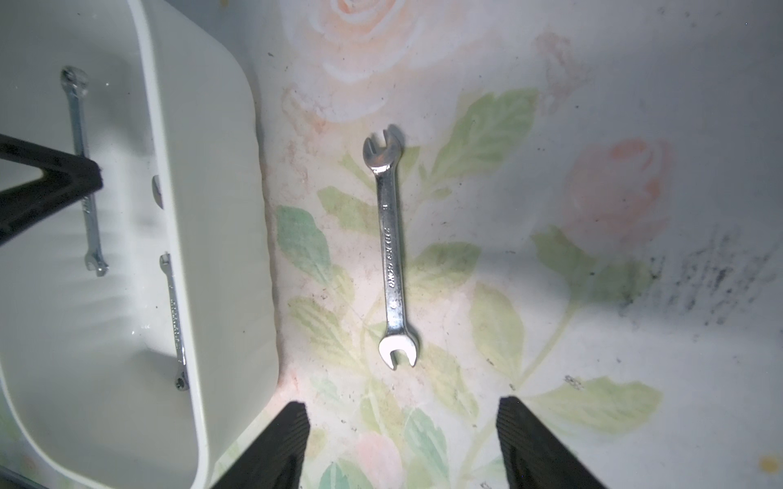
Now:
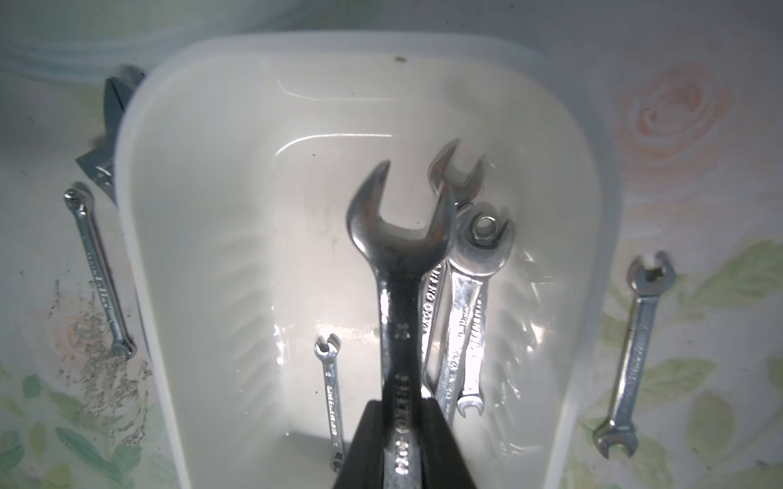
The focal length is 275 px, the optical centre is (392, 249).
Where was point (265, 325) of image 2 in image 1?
[112, 238]
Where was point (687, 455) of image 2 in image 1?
[484, 369]
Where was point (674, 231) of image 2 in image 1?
[396, 101]
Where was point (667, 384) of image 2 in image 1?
[437, 277]
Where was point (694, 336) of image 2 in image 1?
[448, 215]
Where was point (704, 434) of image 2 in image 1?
[494, 340]
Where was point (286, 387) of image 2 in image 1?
[136, 299]
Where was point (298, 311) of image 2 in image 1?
[135, 226]
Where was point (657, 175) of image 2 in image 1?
[366, 49]
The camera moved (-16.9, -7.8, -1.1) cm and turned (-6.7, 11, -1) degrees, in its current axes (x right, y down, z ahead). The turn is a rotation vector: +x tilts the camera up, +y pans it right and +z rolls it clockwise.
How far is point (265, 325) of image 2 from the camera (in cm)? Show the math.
Match in image 1: (112, 238)
Lens distortion: small
Corrected for the turn = (112, 238) rotated by (6.7, -11, 1) degrees = (-29, 191)
Parallax in x = -29 - 265 = -294 px
Pixels from centre = -29 - 392 = -421 px
Depth = (focal length × move right - pixels from centre × move ahead) / parallax = (275 × (-16.9) - (-421) × (-1.1)) / (-294) = (-4647.5 - 463.1) / (-294) = -5110.6 / (-294) = 17.4 cm
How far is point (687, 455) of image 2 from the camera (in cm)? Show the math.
Match in image 1: (484, 369)
Lens distortion: small, but non-square pixels can throw off triangulation
Estimated depth ≈ 17.4 cm
